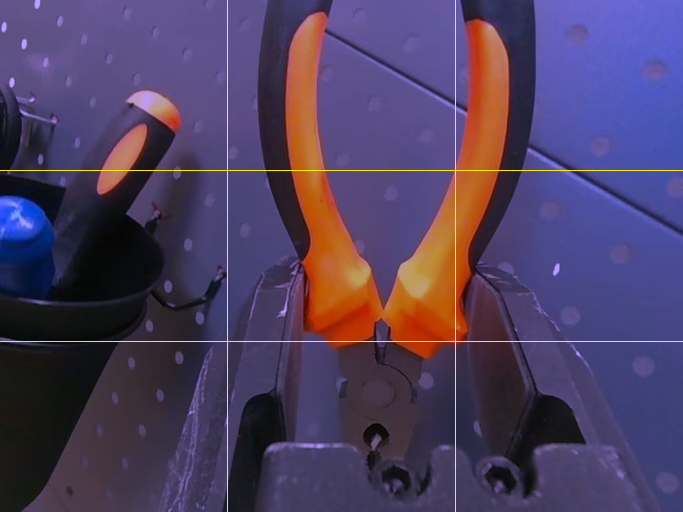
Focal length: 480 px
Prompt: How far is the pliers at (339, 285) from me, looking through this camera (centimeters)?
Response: 11.3 cm.

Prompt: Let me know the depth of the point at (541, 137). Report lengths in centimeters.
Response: 15.7 cm.

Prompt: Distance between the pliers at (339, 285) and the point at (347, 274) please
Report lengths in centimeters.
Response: 0.3 cm.

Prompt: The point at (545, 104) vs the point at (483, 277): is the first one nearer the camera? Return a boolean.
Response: False

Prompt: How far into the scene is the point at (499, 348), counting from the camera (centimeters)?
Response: 9.6 cm.

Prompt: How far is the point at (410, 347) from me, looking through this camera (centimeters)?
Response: 12.0 cm.

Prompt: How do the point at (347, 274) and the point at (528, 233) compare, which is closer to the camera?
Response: The point at (347, 274).

